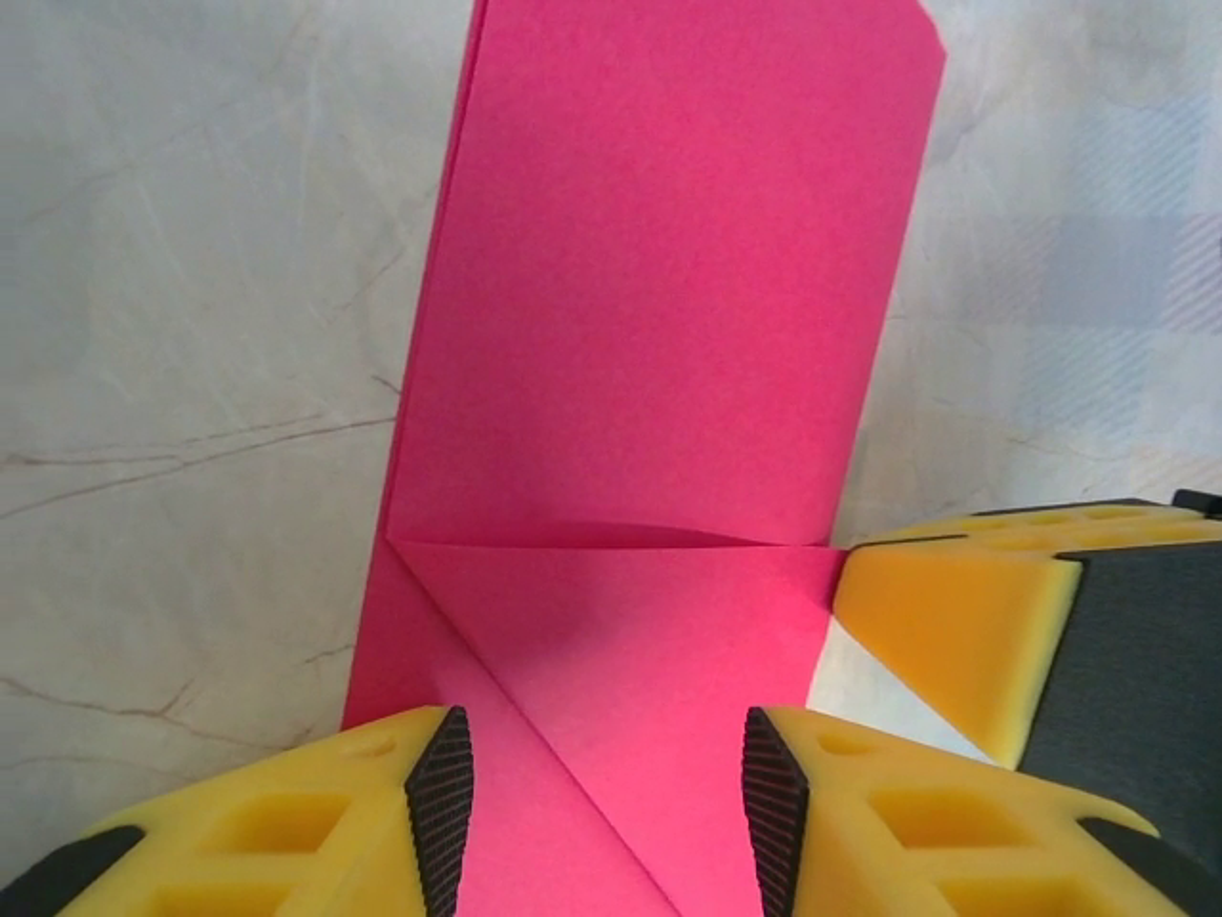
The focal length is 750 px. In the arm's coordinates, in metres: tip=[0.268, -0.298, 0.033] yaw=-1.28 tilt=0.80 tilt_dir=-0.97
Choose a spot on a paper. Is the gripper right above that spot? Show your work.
Paper: pixel (680, 180)
Spot straight below the gripper: (531, 700)
Offset right in the picture ≈ 0.026 m
Offset up in the picture ≈ 0.069 m
Picture right, in the arm's axes = (cos(yaw), sin(yaw)) = (cos(-1.28), sin(-1.28)) = (0.287, -0.958)
Picture up, in the arm's axes = (-sin(yaw), cos(yaw)) = (0.958, 0.287)
Move = offset right × picture right + offset up × picture up = 0.026 × (0.287, -0.958) + 0.069 × (0.958, 0.287) = (0.074, -0.005) m
New position = tip + move = (0.268, -0.298) + (0.074, -0.005) = (0.342, -0.303) m
Distance to move = √(0.074² + (-0.005)²) = 0.074 m
Lined up (within 0.02 m)? 0.074 ≥ 0.02, so no
